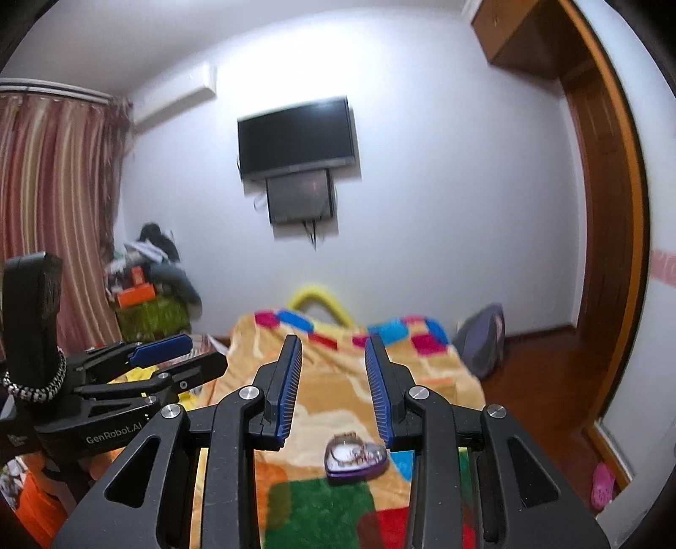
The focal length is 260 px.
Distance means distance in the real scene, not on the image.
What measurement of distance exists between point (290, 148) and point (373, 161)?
0.500m

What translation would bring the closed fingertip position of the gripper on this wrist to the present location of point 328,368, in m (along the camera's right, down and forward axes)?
(-0.003, 0.200, 0.535)

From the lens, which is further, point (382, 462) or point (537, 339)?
point (537, 339)

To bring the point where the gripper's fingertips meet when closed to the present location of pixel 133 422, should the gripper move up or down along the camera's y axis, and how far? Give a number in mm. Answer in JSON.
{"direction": "down", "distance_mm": 32}

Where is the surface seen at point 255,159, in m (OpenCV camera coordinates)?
(-0.454, -0.744, 1.455)

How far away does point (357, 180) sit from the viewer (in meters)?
1.474

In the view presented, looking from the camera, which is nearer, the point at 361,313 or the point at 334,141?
the point at 334,141

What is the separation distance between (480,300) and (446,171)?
86.1 cm

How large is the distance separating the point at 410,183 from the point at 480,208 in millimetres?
481

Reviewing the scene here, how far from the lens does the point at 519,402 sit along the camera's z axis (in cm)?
100.6

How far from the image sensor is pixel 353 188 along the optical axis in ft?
4.881

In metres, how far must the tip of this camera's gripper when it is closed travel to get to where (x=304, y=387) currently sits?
0.478

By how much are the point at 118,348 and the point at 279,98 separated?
1776 mm

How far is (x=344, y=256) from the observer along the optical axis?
5.229ft

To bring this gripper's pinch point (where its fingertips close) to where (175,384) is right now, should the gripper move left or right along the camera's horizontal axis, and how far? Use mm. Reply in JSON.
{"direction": "left", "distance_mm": 92}

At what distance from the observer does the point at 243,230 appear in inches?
65.10

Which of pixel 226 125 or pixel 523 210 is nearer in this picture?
pixel 523 210

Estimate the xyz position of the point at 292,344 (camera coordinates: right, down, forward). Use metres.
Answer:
(-0.016, 0.028, 0.110)

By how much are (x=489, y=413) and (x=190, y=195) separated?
6.627 ft

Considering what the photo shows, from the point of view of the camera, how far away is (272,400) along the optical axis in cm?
7.5

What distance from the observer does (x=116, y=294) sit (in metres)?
1.370

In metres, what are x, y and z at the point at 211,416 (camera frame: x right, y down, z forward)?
(-0.037, 0.043, 0.069)

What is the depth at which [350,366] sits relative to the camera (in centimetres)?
75.2

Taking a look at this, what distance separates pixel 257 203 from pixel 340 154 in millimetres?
617

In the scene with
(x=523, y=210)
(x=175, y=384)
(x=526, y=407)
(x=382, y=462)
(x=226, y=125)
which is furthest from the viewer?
(x=226, y=125)

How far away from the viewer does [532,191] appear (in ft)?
4.215

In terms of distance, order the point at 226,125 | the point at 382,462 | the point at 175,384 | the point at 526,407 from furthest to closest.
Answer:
the point at 226,125 > the point at 526,407 > the point at 382,462 > the point at 175,384
